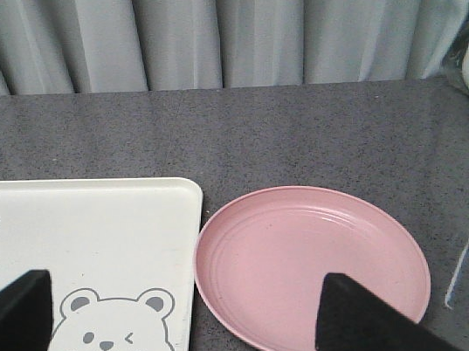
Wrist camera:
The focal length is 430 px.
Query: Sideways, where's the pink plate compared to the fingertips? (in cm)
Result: 8.1 to the right
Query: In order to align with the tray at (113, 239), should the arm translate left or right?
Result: left
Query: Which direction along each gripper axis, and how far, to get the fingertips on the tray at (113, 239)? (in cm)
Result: 7.6 to the left, 13.6 down, 30.7 forward
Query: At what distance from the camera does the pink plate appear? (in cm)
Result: 42.3
